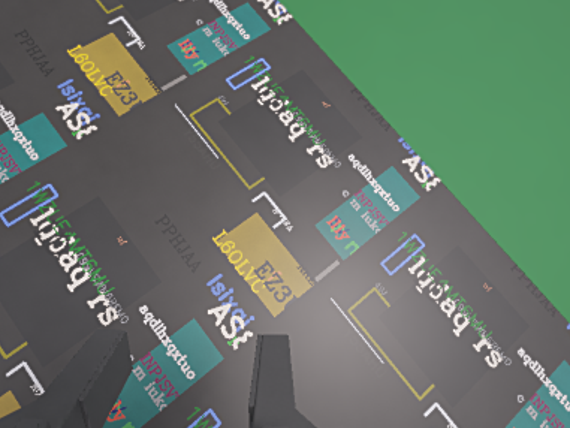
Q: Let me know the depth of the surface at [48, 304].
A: 9.7 in, roughly.
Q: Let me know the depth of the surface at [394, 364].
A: 10.2 in, roughly.
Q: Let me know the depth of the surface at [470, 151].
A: 41.1 in, roughly.
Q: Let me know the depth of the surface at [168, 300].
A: 10.1 in, roughly.
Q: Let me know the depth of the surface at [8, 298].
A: 9.6 in, roughly.
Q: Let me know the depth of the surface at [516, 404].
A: 10.3 in, roughly.
